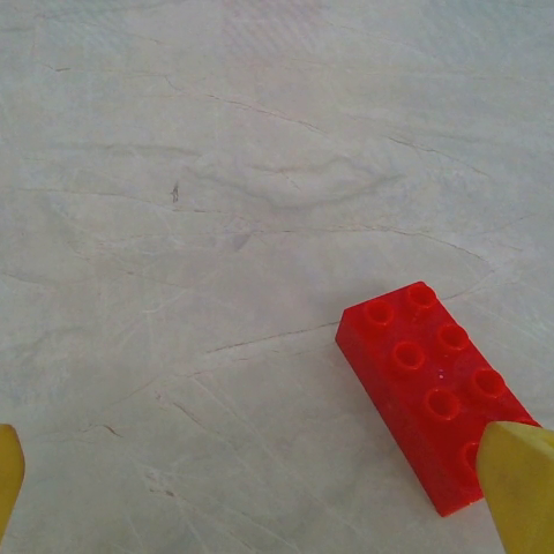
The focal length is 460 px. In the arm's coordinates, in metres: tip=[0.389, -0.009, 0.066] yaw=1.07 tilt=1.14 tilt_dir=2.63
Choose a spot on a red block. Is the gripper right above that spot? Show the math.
Red block: at (433, 390)
Going straight down, the gripper lands at: (245, 506)
Gap right in the picture ≈ 0.053 m
Gap up in the picture ≈ 0.024 m
Picture right, in the arm's axes = (cos(yaw), sin(yaw)) = (cos(1.07), sin(1.07)) = (0.480, 0.877)
Picture up, in the arm's axes = (-sin(yaw), cos(yaw)) = (-0.877, 0.480)
Move = gap right × picture right + gap up × picture up = 0.053 × (0.480, 0.877) + 0.024 × (-0.877, 0.480) = (0.004, 0.058) m
New position = tip + move = (0.389, -0.009) + (0.004, 0.058) = (0.393, 0.049) m
Distance to move = √(0.004² + 0.058²) = 0.058 m
Lined up (within 0.02 m)? 0.058 ≥ 0.02, so no
